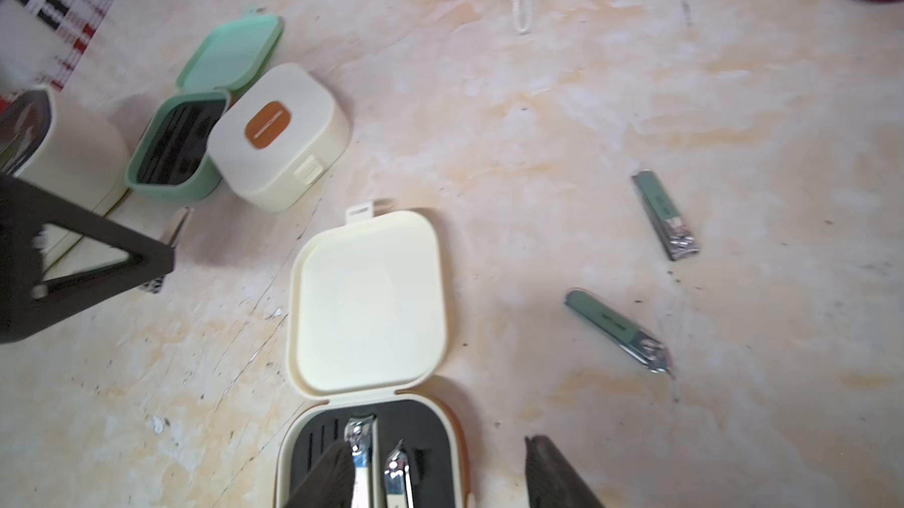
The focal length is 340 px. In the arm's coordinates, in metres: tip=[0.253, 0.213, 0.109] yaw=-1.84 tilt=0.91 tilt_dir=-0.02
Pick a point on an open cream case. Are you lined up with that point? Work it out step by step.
Open cream case: pixel (369, 299)
Going straight down, the gripper lands at: (492, 453)
Gap right in the image ~ -0.079 m
Gap up in the image ~ 0.090 m
Image right, in the arm's axes = (cos(yaw), sin(yaw)) = (cos(-1.84), sin(-1.84)) = (-0.266, -0.964)
Image up, in the arm's axes = (-sin(yaw), cos(yaw)) = (0.964, -0.266)
Move = gap right * image right + gap up * image up = -0.079 * (-0.266, -0.964) + 0.090 * (0.964, -0.266) = (0.108, 0.052) m
Target = tip + move = (0.253, 0.213) + (0.108, 0.052) = (0.361, 0.265) m
Distance to move = sqrt(0.108**2 + 0.052**2) = 0.120 m
Lined up (within 0.02 m)? 0.120 >= 0.02, so no
